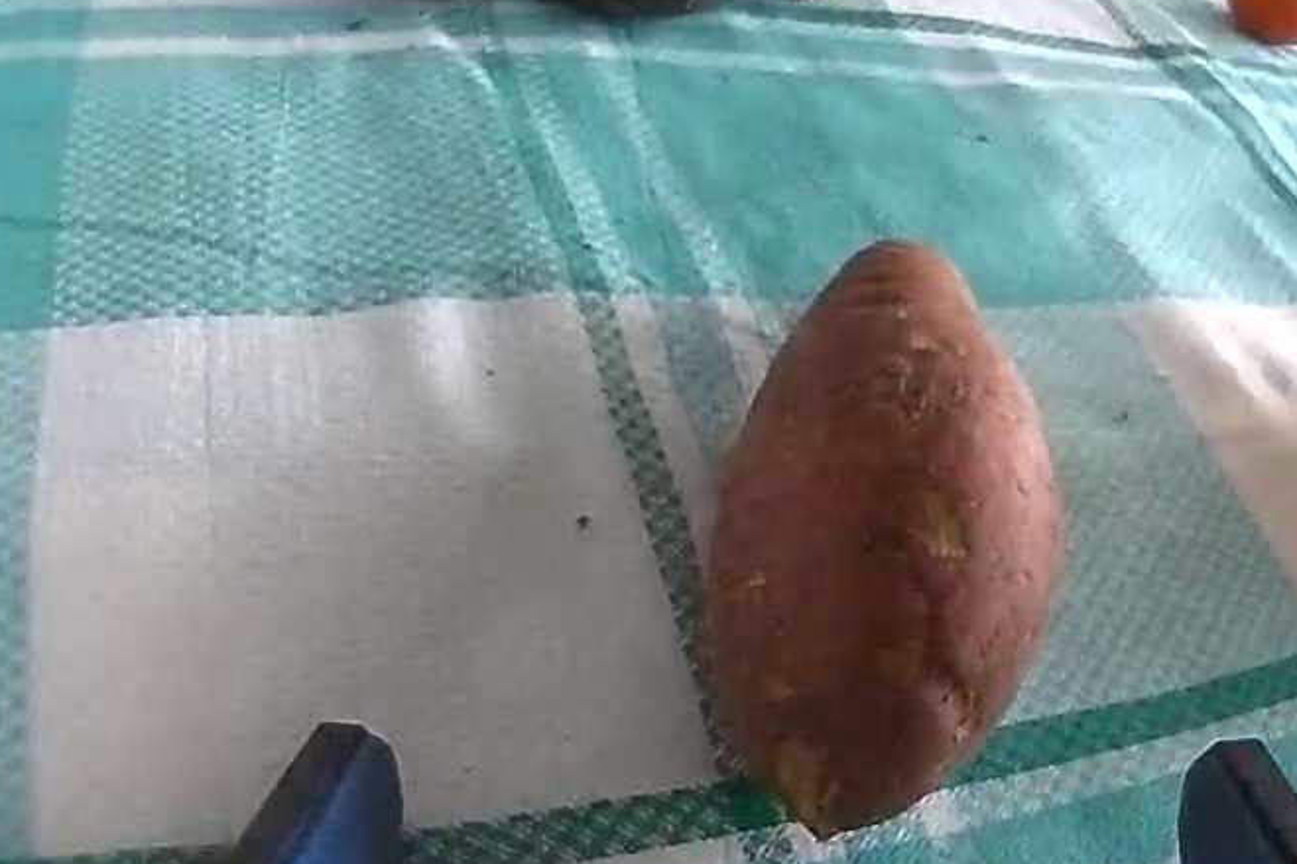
[request] Where, left or right, would the sweet potato be in a left-right mirrored copy of the picture?
[reply] Left
[request] Where should a highlight box go to cover the sweet potato, left or right?
[reply] Right
